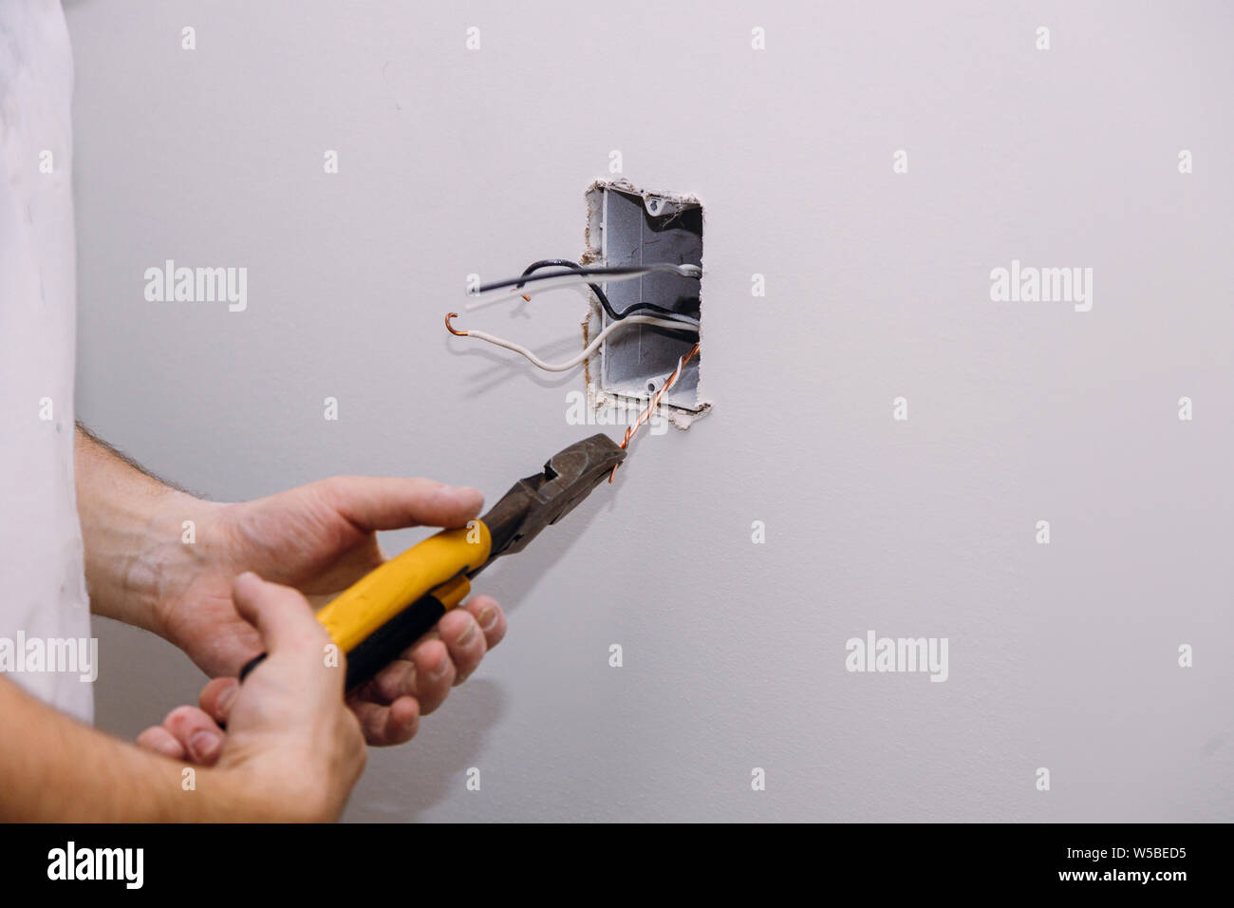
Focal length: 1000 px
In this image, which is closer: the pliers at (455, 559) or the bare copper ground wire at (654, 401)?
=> The pliers.
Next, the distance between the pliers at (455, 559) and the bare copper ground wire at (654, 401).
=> 0.127 m.
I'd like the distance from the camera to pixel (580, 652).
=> 0.493 m.
